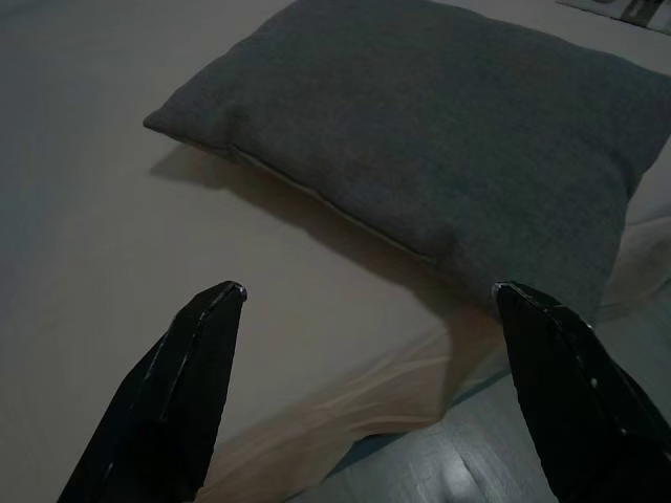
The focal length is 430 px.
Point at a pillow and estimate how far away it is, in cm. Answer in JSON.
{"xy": [490, 144], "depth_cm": 32.8}
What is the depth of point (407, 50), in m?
0.39
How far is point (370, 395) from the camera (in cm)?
31.8
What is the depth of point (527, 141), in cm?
32.9
